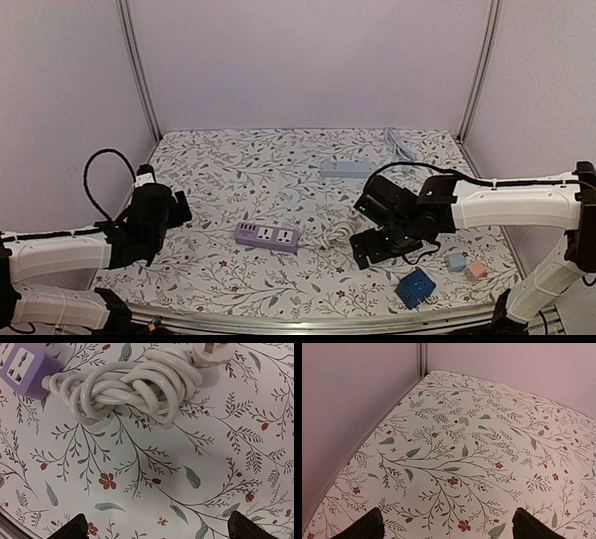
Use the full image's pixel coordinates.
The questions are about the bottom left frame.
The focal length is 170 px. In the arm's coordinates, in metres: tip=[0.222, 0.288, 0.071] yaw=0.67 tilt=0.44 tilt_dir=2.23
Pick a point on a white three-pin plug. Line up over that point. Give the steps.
White three-pin plug: at (213, 344)
Where the gripper would land: (157, 493)
Error right in the image ≈ 0.044 m
Error up in the image ≈ 0.120 m
Image right, in the arm's axes = (cos(yaw), sin(yaw)) = (cos(0.67), sin(0.67)) = (0.784, 0.621)
Image up, in the arm's axes = (-sin(yaw), cos(yaw)) = (-0.621, 0.784)
Move = error right × image right + error up × image up = 0.044 × (0.784, 0.621) + 0.120 × (-0.621, 0.784) = (-0.040, 0.121) m
Goal = tip + move = (0.222, 0.288) + (-0.040, 0.121) = (0.182, 0.409) m
Length of the move = √((-0.040)² + 0.121²) = 0.127 m
Lined up before moving (within 0.02 m)? 0.127 ≥ 0.02, so no
